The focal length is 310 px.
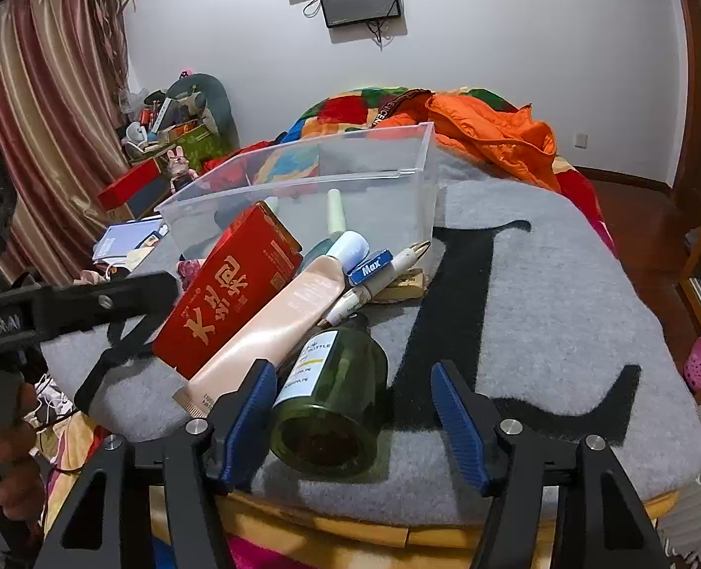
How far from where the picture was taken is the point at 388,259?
0.560 ft

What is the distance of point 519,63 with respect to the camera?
1.168 metres

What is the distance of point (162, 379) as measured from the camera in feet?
0.564

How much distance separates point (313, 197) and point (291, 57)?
1776 mm

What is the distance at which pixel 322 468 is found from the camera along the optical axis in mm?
106

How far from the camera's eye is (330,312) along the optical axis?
171 millimetres

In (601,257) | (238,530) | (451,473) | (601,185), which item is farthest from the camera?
(601,185)

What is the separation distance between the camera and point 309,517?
0.105 metres

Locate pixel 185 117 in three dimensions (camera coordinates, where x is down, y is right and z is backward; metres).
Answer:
(-1.055, -1.033, -1.520)

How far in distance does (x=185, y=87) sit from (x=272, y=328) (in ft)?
6.937

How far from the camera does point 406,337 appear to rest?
172 mm

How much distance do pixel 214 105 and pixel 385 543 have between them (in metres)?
2.091

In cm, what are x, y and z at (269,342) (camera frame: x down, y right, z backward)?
(3.1, -4.3, -15.7)

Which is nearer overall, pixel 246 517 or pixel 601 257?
pixel 246 517

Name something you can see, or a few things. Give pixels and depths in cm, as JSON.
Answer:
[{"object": "pen", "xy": [378, 283], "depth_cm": 17.6}, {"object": "grey mat", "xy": [579, 317], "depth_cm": 15.5}]

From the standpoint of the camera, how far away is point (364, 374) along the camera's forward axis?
11.5cm

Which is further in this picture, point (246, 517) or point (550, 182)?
point (550, 182)

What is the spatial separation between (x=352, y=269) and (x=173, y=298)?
0.104 m
